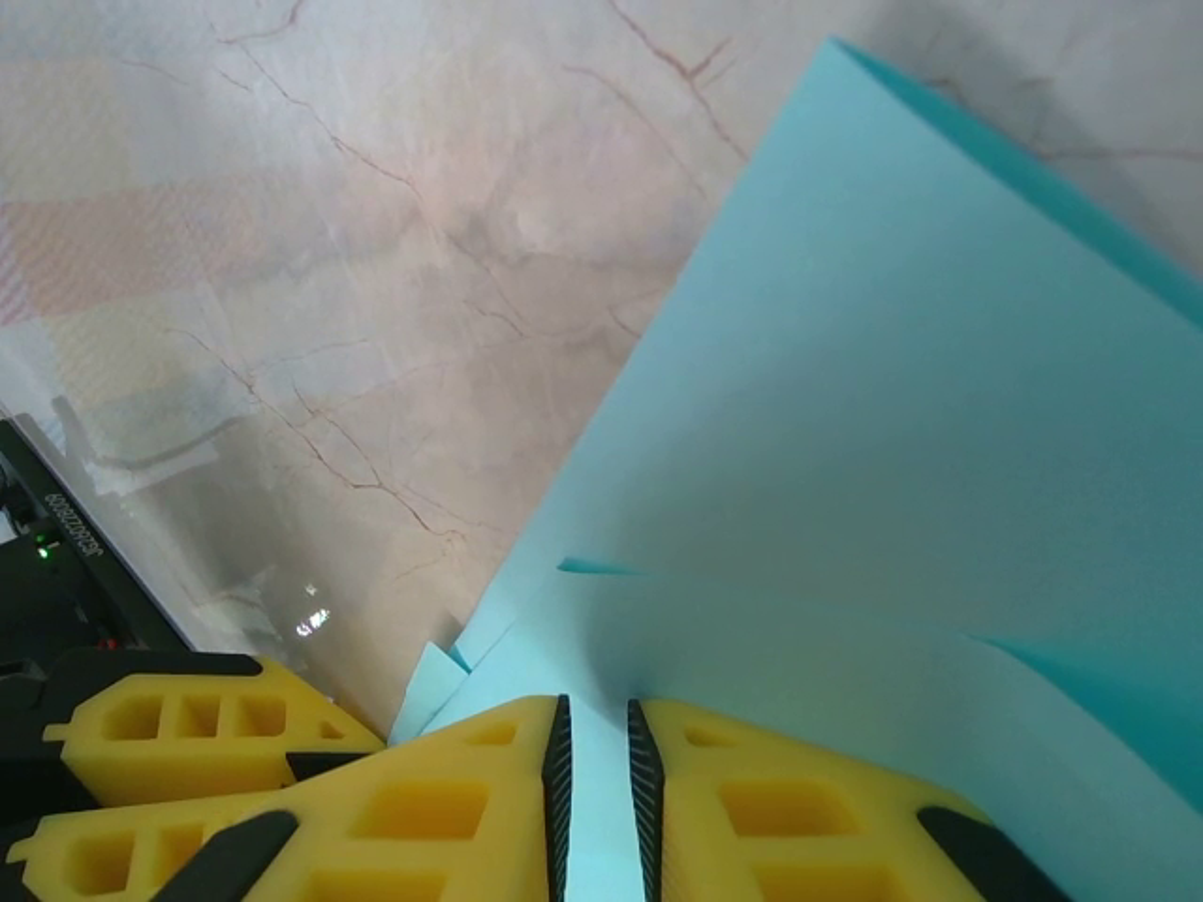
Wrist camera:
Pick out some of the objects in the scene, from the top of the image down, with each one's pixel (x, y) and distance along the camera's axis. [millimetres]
- blue paper sheet: [905, 371], 54 mm
- blue paper sheet: [437, 675], 130 mm
- blue paper sheet: [950, 709], 61 mm

